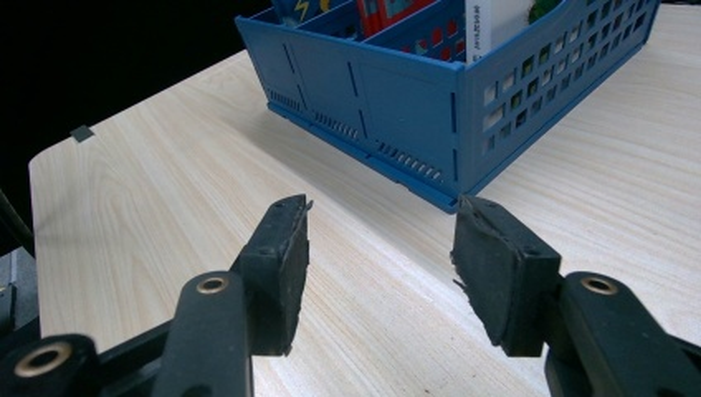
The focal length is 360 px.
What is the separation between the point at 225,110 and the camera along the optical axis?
41.0 cm

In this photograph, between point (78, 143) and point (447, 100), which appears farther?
point (78, 143)

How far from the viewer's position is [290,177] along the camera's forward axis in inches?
11.48

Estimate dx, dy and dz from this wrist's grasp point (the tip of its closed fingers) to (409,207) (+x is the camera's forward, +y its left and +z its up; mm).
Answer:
(127, -31, 2)

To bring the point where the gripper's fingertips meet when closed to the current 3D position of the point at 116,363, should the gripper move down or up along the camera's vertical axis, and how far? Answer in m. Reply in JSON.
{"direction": "down", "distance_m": 0.020}

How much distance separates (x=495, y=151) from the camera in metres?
0.227

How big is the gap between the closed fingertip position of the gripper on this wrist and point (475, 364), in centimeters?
9.6

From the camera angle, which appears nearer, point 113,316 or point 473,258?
point 473,258

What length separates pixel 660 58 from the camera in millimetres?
298

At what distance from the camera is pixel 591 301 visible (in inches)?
2.45

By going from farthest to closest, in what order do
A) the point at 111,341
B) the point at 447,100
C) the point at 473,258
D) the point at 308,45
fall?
the point at 308,45, the point at 111,341, the point at 447,100, the point at 473,258

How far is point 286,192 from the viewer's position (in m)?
0.279

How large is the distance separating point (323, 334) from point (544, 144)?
7.85 inches

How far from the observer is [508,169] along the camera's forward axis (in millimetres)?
244

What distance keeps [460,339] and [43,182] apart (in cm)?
44.5

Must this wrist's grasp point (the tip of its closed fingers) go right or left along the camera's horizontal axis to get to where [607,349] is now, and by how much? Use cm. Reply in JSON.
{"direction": "right", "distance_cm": 2.9}

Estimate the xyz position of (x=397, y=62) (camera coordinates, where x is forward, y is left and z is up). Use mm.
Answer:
(193, -26, 74)

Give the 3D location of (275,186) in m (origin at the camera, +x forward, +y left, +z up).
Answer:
(0.289, 0.060, 0.010)

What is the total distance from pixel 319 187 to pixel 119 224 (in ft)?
0.571

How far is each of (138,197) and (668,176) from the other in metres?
0.396

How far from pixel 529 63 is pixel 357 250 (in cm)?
15.2

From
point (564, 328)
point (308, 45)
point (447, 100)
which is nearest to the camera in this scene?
point (564, 328)

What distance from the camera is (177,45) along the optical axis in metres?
0.779

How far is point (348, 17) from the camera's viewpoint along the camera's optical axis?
30.6 centimetres

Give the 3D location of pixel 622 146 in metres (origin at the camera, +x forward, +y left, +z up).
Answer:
(0.236, -0.181, 0.035)

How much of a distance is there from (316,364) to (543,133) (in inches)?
8.59

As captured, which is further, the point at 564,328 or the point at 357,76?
the point at 357,76
